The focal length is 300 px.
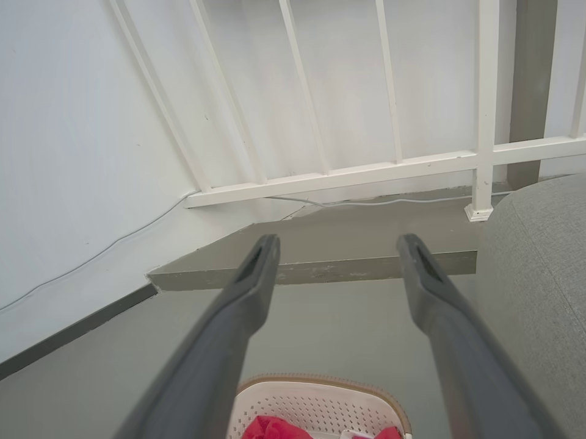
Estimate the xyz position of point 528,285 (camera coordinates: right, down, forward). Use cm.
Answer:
(25.2, 7.1, 28.9)

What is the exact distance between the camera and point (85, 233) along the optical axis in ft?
2.871

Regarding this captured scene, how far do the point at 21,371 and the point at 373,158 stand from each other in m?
1.231

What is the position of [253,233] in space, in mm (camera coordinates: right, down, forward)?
(-127, 48, 1030)

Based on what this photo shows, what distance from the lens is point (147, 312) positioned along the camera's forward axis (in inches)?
37.40

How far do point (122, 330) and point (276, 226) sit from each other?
21.25 inches

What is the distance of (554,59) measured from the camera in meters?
0.659

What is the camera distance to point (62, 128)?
775mm

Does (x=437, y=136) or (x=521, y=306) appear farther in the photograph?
(x=437, y=136)

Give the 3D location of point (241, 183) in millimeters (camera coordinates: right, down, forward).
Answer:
(-168, -123, 1032)

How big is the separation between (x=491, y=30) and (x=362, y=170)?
397 mm

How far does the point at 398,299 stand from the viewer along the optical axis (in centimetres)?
68.3

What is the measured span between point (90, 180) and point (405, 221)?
0.861 metres

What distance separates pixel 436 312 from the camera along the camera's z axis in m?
0.074

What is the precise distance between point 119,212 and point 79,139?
0.689 ft

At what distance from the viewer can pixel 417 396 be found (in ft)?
1.624

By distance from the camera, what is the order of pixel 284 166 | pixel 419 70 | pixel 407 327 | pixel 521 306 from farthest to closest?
pixel 284 166 → pixel 419 70 → pixel 407 327 → pixel 521 306

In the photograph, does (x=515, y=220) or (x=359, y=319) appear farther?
(x=359, y=319)

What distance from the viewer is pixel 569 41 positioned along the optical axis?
24.66 inches

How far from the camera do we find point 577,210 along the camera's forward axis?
298mm

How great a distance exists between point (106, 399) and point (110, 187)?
0.526 m

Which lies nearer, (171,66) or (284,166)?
(171,66)

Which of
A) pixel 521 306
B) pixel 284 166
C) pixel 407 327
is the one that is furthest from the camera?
pixel 284 166
